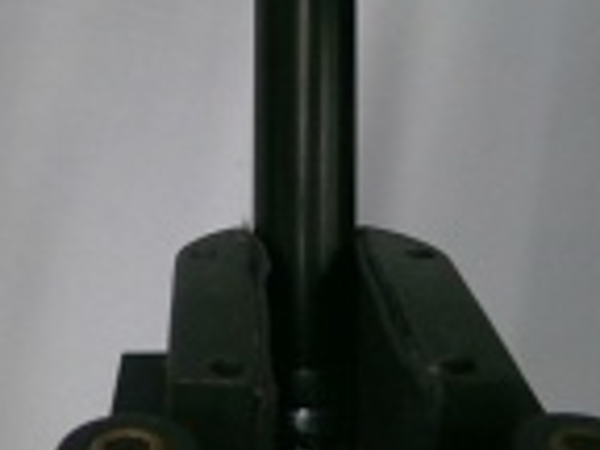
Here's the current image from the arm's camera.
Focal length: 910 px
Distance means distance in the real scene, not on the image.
Could you work out the distance between pixel (397,260) and pixel (227,18)?
=> 143 millimetres
Taking pixel (397,260) as the reference, how far behind it is pixel (227,18) in depth?
=> 129 millimetres
How much farther from the viewer is pixel (156,102) than pixel (322,68)?
=> 127 millimetres
does the camera sit more than 100 millimetres from pixel (243,439)
Reply YES or NO.
=> NO
how far away is pixel (393,39) from the camera in this shot
=> 227 millimetres
Give me the range from the camera to pixel (531,364).
=> 210 millimetres
What's the length of the vector from pixel (322,68) to pixel (393,39)?
=> 143 millimetres
